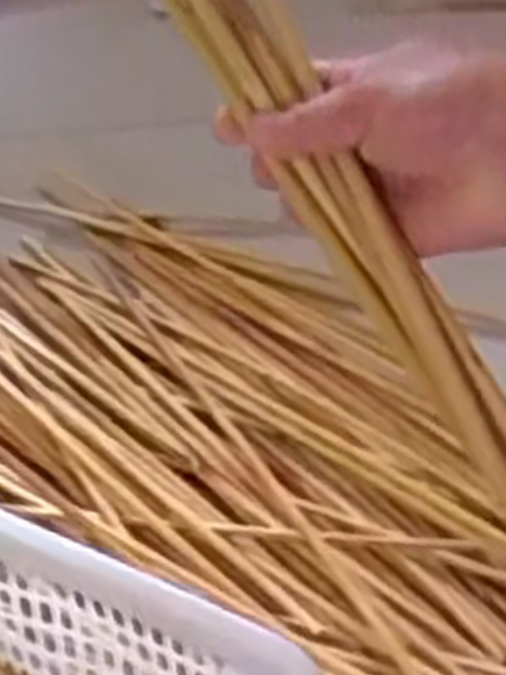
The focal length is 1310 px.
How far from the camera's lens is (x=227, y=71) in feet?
1.615

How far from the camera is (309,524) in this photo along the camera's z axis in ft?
2.887

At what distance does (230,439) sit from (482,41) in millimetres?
516

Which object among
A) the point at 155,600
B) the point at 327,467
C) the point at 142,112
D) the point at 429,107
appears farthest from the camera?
the point at 142,112

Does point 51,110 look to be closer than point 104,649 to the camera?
No

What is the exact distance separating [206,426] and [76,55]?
18.89 inches

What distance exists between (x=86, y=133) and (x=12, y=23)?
0.238 m

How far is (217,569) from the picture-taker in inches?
33.89

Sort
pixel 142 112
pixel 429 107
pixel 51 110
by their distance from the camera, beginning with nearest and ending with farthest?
pixel 429 107
pixel 142 112
pixel 51 110

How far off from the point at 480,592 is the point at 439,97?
1.632 feet

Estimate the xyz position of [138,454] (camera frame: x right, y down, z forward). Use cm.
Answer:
(-8.0, 8.2, 93.7)

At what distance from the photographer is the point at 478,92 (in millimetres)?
422

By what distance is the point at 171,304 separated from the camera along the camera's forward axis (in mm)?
1051

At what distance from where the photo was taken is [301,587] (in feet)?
2.777

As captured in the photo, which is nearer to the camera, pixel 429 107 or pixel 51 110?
pixel 429 107

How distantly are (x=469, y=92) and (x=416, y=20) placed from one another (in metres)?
0.884

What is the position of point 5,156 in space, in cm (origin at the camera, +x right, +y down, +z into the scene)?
(-22.8, -16.7, 121.0)

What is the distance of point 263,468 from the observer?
0.917 metres

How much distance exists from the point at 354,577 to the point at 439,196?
17.45 inches

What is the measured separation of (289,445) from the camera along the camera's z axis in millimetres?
933

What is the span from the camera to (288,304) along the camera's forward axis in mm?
1035

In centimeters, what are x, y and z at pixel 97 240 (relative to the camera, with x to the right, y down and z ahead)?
(-13.0, -8.2, 110.1)

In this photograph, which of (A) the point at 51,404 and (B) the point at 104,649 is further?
(A) the point at 51,404
